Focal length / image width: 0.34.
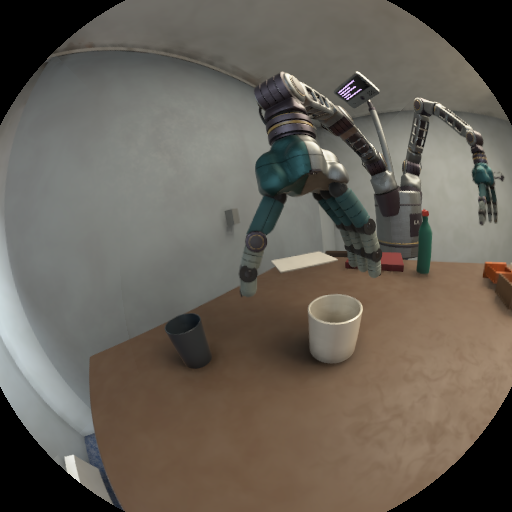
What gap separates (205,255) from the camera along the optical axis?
102.7 centimetres

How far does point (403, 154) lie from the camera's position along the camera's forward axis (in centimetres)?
172.0

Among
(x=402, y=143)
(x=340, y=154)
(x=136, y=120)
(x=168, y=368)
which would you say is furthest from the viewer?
(x=340, y=154)

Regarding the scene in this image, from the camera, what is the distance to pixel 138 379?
22.0 cm

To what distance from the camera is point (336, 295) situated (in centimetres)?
28.1

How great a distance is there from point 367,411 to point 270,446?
129 mm

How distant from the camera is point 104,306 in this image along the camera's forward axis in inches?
23.03

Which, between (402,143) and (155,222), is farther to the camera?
(402,143)

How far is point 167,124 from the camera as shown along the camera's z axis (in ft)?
2.431

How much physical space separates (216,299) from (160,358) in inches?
11.47

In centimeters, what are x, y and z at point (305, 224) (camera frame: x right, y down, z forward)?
(58.5, -37.2, 196.9)

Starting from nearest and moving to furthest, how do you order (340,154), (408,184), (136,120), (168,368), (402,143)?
(168,368) → (136,120) → (408,184) → (402,143) → (340,154)

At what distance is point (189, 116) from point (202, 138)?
0.199 meters

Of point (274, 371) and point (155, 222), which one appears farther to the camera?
point (155, 222)

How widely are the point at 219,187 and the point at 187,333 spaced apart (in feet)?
3.356

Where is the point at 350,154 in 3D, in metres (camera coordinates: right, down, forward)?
(1.654, -1.776, 2.355)

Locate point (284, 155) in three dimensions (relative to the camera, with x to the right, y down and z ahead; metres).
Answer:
(0.042, -0.147, 0.222)

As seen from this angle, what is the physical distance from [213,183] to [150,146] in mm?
477

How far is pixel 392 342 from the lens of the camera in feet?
0.726

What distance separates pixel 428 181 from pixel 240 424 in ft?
11.134

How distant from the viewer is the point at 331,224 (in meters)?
2.904

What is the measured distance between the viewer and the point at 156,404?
173mm
